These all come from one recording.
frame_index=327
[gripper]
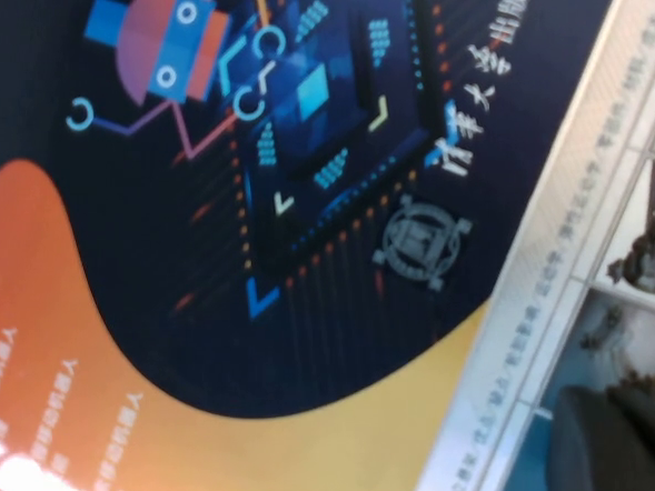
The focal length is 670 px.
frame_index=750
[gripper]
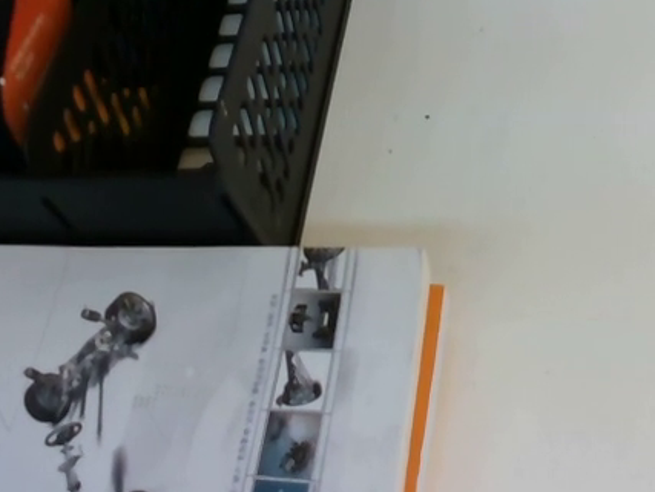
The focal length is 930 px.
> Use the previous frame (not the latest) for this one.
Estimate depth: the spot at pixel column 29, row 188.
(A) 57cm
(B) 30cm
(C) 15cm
C
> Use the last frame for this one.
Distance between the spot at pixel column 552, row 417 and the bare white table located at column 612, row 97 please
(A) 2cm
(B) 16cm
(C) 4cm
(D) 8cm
B
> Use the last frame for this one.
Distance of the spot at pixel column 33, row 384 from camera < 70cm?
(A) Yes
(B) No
A
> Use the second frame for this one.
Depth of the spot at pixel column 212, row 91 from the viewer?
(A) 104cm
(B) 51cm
B
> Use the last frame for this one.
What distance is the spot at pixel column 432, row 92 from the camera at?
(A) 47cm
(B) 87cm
A
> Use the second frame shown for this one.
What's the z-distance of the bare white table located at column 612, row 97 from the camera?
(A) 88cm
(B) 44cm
B
